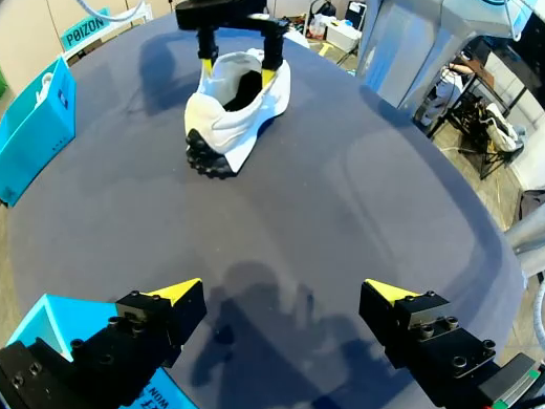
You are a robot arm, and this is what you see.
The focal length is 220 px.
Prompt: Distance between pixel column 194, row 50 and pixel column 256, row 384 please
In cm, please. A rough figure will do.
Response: 73 cm

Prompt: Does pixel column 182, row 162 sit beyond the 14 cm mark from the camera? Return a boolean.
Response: true

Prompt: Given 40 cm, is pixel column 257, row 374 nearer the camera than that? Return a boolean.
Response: true

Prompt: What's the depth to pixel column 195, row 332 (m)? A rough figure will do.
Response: 0.23 m

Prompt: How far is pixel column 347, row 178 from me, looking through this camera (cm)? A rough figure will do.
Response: 33 cm

